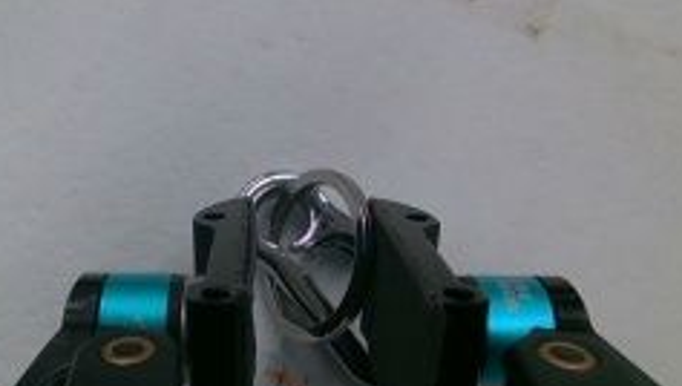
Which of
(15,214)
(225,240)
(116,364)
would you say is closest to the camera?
(116,364)

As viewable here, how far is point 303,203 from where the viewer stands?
0.347 feet

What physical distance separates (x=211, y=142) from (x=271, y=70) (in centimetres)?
2.1

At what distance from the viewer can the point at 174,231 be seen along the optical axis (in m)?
0.121

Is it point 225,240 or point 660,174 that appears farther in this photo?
point 660,174

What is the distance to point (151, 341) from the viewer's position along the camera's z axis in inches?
2.62

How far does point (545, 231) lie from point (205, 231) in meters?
0.070

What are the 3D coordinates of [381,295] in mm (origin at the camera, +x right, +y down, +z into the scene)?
(5, 15, 91)

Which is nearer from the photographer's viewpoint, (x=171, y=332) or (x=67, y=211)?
(x=171, y=332)

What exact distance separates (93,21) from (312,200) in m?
0.070

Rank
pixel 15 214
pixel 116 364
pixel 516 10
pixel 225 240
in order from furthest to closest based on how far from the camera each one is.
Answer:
pixel 516 10 → pixel 15 214 → pixel 225 240 → pixel 116 364

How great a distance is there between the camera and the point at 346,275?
0.342 feet

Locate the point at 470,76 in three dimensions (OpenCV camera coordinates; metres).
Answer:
(0.026, -0.024, 0.137)

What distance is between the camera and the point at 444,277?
0.078 metres

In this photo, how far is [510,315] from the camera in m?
0.079

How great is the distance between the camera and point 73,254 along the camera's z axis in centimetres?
11.8

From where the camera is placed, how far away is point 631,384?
0.067 meters

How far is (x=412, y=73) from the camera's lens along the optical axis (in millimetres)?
136

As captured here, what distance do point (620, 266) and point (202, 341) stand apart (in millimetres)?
89

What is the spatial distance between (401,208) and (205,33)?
66 mm

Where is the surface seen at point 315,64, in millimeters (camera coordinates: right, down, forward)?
(-6, -27, 135)

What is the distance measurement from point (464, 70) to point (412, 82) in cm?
1.1

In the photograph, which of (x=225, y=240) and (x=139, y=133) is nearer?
(x=225, y=240)
